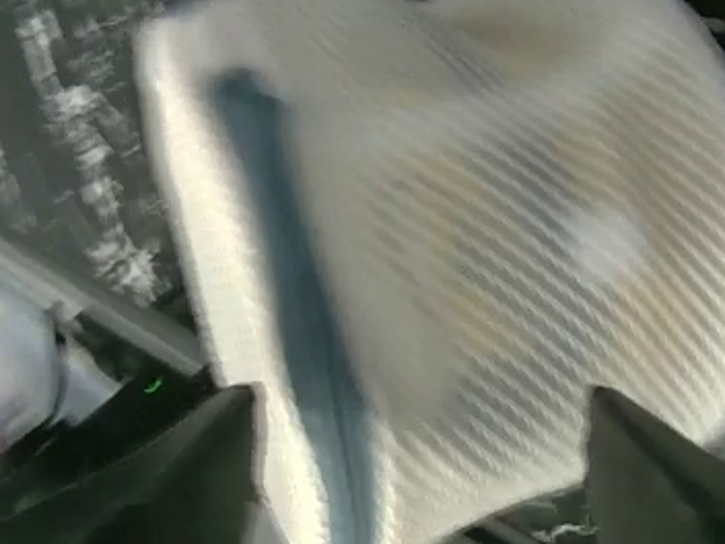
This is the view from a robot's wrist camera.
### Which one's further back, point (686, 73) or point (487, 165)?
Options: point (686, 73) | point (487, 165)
point (686, 73)

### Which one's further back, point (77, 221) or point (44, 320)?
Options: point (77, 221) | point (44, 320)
point (44, 320)

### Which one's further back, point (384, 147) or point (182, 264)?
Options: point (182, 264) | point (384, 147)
point (182, 264)

